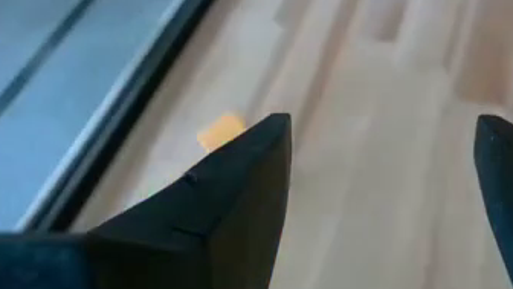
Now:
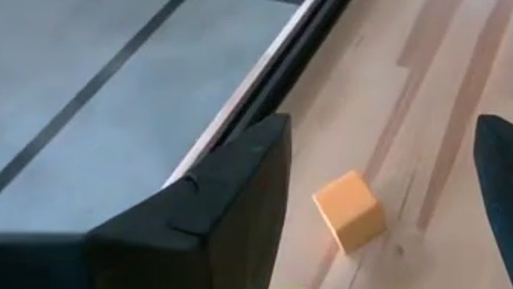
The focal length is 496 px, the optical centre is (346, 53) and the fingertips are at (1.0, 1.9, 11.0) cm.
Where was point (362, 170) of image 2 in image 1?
[240, 114]
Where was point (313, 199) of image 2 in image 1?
[198, 140]
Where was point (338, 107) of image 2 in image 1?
[222, 66]
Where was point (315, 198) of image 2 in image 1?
[200, 139]
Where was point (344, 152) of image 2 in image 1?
[226, 101]
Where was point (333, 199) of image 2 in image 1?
[212, 138]
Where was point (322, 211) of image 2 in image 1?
[204, 149]
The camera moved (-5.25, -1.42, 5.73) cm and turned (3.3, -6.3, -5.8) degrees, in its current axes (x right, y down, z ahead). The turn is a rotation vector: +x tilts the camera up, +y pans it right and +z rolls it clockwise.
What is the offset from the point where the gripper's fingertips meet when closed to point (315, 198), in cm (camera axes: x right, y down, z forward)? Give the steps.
Match in image 1: (200, 139)
Lens distortion: small
Corrected for the turn = (200, 139) rotated by (-3.3, 6.3, 5.8) degrees = (247, 154)
Disparity in x = 247 - 315 = -68 px
Pixels from centre = 247 - 346 = -99 px
Depth = (focal length · move right - pixels from centre · move ahead) / disparity = (496 · (-5.25) - (-99) · 5.73) / (-68) = (-2604 - (-567.27)) / (-68) = -2036.73 / (-68) = 30.0 cm
Right of the camera = (x - centre x) · depth / focal length = (315 - 346) · 30.0 / 496 = -1.9 cm
Down from the camera = (y - centre y) · depth / focal length = (198 - 53) · 30.0 / 496 = 8.8 cm
Offset = (right, down, depth) - fingertips = (-1.9, 8.8, 30.0) - (1.0, 1.9, 11.0) = (-2.9, 6.9, 19.0) cm
Between the fingers? no
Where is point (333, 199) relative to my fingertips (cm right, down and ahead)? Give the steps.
Match in image 1: (212, 138)
Lens distortion: small
Corrected for the turn = (212, 138) rotated by (-3.3, 6.3, 5.8) degrees = (259, 154)
Disparity in x = 259 - 333 = -74 px
Pixels from centre = 259 - 346 = -87 px
Depth = (focal length · move right - pixels from centre · move ahead) / disparity = (496 · (-5.25) - (-87) · 5.73) / (-74) = (-2604 - (-498.51)) / (-74) = -2105.49 / (-74) = 28.5 cm
Right of the camera = (x - centre x) · depth / focal length = (333 - 346) · 28.5 / 496 = -0.7 cm
Down from the camera = (y - centre y) · depth / focal length = (199 - 53) · 28.5 / 496 = 8.4 cm
Offset = (right, down, depth) - fingertips = (-0.7, 8.4, 28.5) - (1.0, 1.9, 11.0) = (-1.7, 6.5, 17.5) cm
Between the fingers? no
